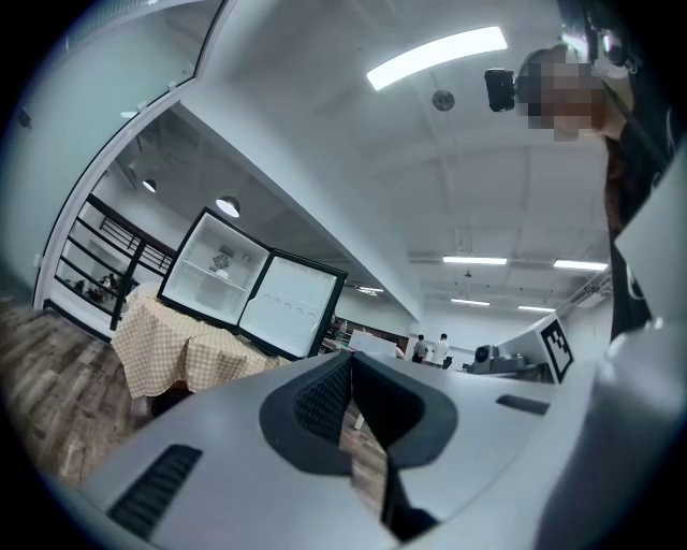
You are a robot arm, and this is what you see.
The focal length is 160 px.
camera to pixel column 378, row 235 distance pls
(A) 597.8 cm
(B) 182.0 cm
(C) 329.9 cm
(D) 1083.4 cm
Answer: C
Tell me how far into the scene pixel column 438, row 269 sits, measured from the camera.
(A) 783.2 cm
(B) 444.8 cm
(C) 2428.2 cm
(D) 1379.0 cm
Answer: B
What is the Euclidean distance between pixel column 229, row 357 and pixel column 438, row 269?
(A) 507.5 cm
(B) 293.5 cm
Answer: A
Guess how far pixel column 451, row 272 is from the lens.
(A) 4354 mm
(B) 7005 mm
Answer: A
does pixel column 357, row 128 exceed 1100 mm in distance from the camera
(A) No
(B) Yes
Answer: B
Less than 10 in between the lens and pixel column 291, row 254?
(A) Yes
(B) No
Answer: B
